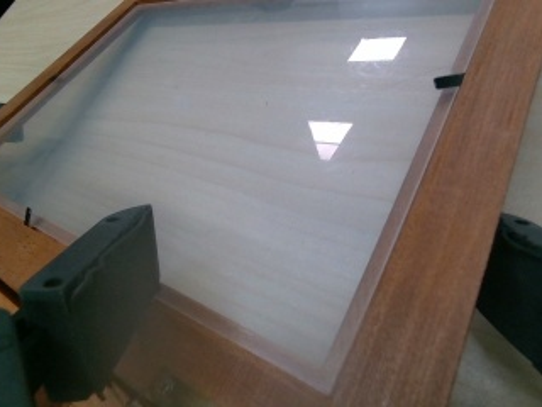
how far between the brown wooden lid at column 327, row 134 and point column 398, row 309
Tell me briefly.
approx 4.0 inches
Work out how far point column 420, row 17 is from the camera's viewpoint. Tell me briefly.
Depth: 6.3 inches.
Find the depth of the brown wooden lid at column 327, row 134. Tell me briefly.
It's roughly 6.1 inches from the lens.
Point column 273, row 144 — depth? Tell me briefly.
I'd estimate 6.5 inches.
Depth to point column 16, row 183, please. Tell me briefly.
Around 9.5 inches.
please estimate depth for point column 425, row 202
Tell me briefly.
Close to 2.9 inches.
